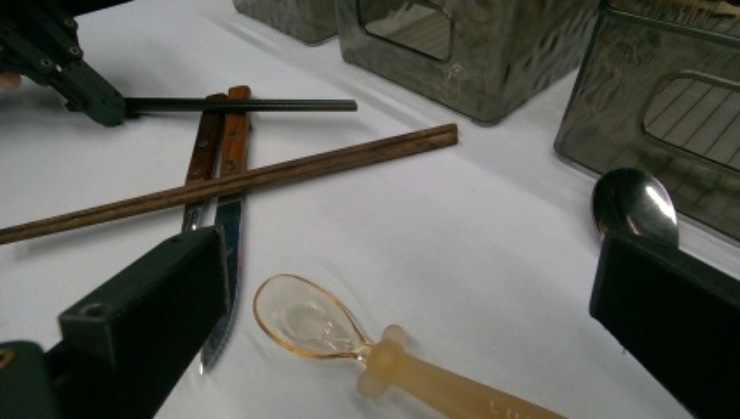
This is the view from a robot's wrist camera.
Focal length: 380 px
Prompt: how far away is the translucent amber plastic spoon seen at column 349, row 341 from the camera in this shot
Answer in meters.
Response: 0.147 m

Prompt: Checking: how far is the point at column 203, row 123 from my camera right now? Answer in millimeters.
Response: 248 mm

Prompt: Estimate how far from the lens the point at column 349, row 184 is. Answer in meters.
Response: 0.210 m

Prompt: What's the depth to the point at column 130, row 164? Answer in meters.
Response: 0.240 m

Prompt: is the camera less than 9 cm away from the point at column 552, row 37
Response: No

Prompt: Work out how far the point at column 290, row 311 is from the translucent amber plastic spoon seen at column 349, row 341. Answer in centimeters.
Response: 2.9 cm

